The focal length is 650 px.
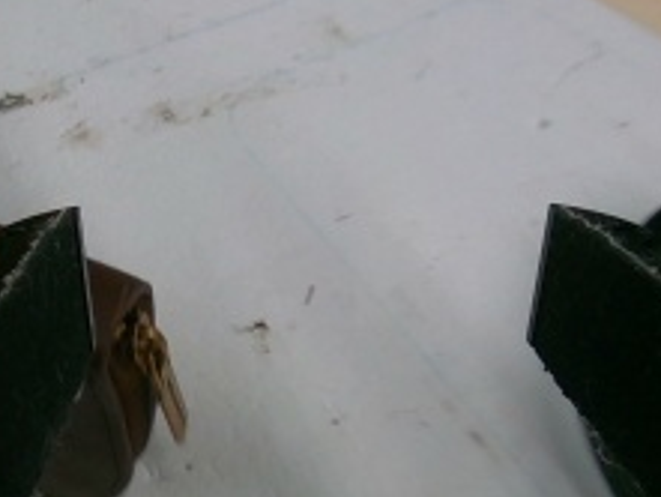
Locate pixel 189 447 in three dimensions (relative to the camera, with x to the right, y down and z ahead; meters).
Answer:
(-0.041, 0.058, 0.184)

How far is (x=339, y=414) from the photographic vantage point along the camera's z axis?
194 millimetres

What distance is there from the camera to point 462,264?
235 millimetres

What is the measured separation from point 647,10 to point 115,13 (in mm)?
273

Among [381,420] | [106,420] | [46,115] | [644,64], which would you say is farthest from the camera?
[644,64]

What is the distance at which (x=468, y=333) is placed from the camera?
0.216m

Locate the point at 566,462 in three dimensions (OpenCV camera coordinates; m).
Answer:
(0.066, 0.061, 0.189)

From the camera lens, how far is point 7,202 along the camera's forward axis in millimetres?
245

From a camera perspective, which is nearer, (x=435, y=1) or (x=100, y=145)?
(x=100, y=145)

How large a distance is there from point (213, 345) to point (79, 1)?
23.7cm

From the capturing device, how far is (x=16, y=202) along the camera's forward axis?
246mm

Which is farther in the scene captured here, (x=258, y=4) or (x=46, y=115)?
(x=258, y=4)

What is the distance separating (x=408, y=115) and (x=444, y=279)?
0.294 ft

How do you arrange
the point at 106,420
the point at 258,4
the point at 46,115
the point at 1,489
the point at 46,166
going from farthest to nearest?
the point at 258,4 → the point at 46,115 → the point at 46,166 → the point at 106,420 → the point at 1,489

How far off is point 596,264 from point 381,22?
26.2 cm

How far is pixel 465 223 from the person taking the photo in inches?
9.77

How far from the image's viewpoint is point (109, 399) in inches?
5.47

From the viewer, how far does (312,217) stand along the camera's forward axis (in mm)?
247

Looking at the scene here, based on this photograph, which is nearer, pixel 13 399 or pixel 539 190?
pixel 13 399

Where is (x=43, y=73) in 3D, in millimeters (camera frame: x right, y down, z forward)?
(-137, -84, 302)

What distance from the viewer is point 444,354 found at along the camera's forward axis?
210 millimetres

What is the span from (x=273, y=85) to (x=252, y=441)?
0.568ft

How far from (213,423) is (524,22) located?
10.12 inches
